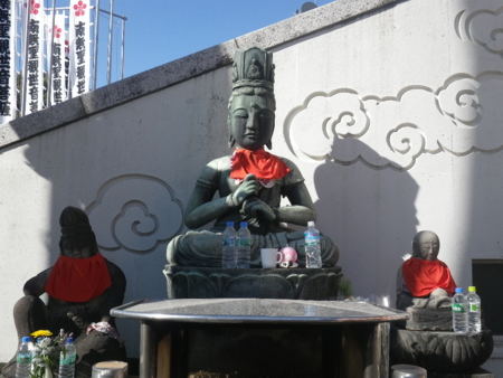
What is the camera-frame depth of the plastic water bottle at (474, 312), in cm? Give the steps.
Opposite edges: (473, 285), (474, 333)
Real size parallel to the image plane ~ 21.6 cm
Size in pixels = sqrt((474 - 473)**2 + (333 - 285)**2) = 48 px
Focal length ~ 490 px
Depth = focal length * real size / size in pixels = 490 * 21.6 / 48 = 220.5 cm
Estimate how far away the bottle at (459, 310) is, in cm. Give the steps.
Opposite edges: (458, 287), (460, 333)
Real size parallel to the image plane ~ 21.0 cm
Size in pixels = sqrt((460 - 458)**2 + (333 - 287)**2) = 46 px
Depth = focal length * real size / size in pixels = 490 * 21.0 / 46 = 223.7 cm
